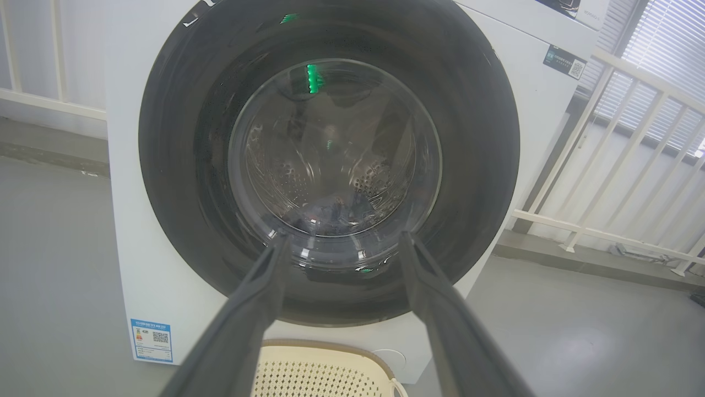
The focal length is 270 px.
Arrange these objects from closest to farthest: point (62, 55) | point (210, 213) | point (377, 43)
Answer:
1. point (377, 43)
2. point (210, 213)
3. point (62, 55)

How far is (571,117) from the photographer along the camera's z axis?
98.2cm

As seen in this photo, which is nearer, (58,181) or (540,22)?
(540,22)

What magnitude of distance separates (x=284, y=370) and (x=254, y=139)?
1.359 feet

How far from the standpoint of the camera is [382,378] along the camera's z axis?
46.5 centimetres

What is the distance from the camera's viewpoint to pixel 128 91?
11.55 inches

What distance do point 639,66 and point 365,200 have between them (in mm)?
1266

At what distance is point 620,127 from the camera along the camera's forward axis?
98.2 cm

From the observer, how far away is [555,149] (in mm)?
1010

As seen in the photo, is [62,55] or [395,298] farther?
[62,55]

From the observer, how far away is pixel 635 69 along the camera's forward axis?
919mm

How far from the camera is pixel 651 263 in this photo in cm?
116.4

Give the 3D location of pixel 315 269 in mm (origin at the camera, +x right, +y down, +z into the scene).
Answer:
(-56, 115, 399)

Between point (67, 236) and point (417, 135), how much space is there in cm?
95.9

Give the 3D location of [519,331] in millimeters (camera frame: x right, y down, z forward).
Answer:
(529, 439, 836)

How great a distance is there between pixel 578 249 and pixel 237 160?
1396 millimetres

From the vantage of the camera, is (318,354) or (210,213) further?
(318,354)

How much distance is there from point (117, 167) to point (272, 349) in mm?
368

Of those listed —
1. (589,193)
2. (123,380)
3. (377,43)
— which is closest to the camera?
(377,43)

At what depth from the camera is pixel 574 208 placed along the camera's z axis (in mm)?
1074

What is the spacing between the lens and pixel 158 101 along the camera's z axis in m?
0.277

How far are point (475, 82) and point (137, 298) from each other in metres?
0.576

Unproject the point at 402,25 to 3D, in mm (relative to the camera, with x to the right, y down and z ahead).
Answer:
(51, -171, 267)
